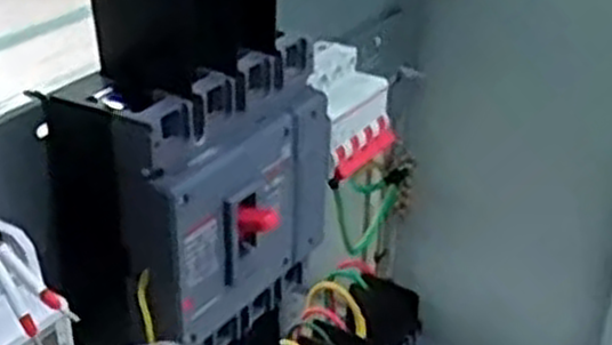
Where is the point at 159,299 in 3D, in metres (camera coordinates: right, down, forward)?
(-0.073, 0.064, 0.447)

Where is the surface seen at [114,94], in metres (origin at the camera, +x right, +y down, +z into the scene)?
(-0.094, -0.039, 0.440)

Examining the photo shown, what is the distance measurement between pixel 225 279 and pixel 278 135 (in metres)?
0.082

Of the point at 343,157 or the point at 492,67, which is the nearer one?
the point at 343,157

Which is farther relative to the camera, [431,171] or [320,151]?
[431,171]

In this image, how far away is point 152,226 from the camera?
1.412 ft

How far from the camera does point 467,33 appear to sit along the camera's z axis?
0.786m

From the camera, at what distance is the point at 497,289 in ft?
2.921

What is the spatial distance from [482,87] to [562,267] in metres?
0.183

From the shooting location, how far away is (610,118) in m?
0.768

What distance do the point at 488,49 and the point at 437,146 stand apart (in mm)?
109

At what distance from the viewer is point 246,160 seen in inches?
18.29

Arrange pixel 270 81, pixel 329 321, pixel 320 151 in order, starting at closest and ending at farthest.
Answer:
pixel 270 81
pixel 320 151
pixel 329 321

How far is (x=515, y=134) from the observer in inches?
32.19

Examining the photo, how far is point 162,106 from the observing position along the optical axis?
1.390 ft

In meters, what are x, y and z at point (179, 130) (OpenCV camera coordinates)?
(-0.060, -0.020, 0.428)

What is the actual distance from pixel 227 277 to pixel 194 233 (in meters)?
0.043

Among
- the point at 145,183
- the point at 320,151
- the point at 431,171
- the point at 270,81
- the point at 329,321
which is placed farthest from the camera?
the point at 431,171

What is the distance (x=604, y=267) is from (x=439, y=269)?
14.6 cm

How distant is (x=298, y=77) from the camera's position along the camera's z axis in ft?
1.650

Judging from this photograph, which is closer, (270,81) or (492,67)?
(270,81)

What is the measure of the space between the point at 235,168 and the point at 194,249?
4.7 cm

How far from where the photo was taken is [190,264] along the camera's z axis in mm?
442
